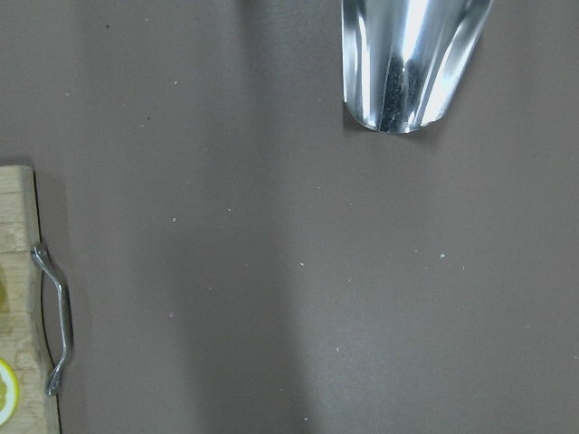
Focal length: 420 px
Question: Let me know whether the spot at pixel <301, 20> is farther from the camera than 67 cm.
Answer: no

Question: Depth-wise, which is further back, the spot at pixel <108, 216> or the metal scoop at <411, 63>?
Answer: The spot at pixel <108, 216>.

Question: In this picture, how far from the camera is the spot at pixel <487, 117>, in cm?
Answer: Close to 30.0 cm.

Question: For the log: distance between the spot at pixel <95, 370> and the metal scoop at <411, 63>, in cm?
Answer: approx 32.9 cm

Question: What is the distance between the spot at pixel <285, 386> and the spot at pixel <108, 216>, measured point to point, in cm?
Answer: Estimated: 18.9 cm.

